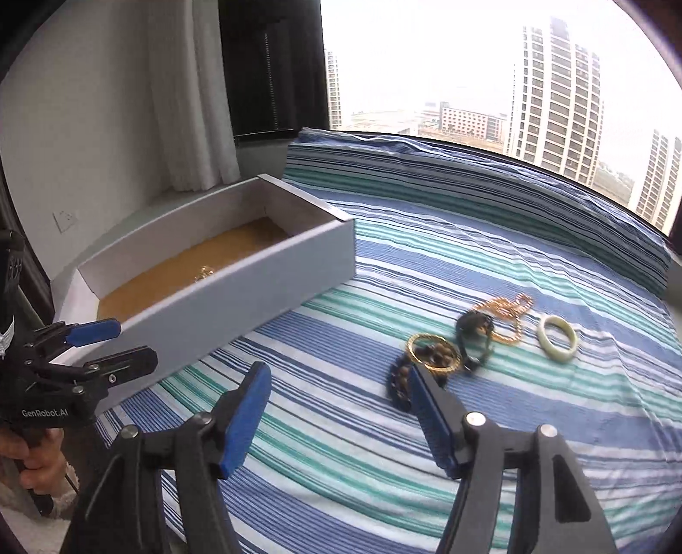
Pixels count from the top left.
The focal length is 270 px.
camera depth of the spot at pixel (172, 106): 65 centimeters
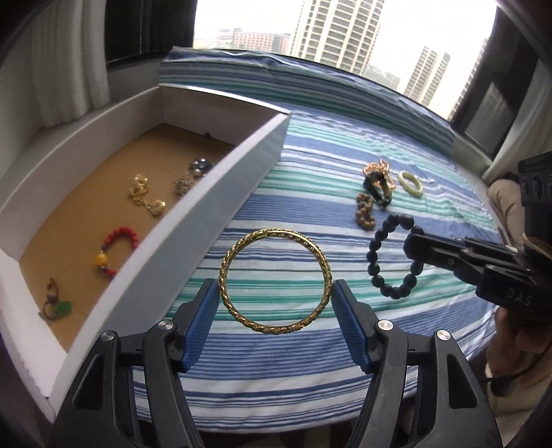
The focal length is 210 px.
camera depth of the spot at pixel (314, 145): 45 centimeters
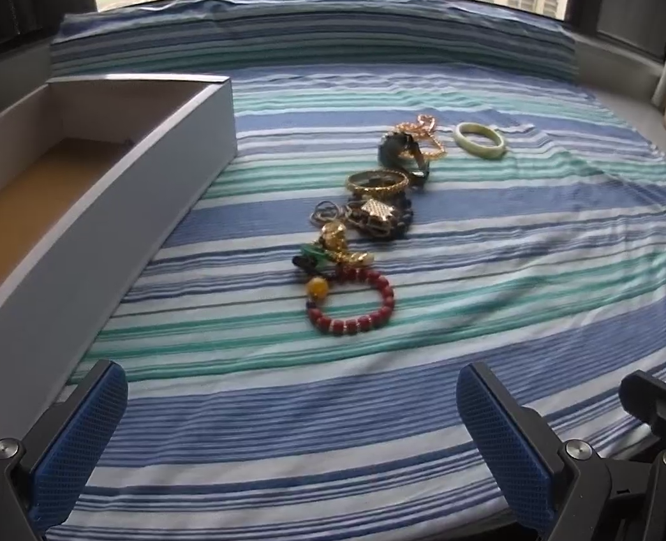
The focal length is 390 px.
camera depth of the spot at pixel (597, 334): 31 centimeters
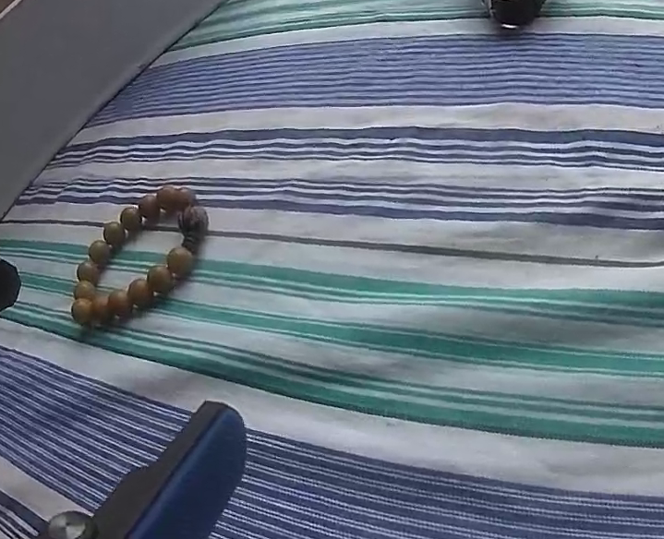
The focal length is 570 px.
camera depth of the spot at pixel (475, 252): 19 centimeters
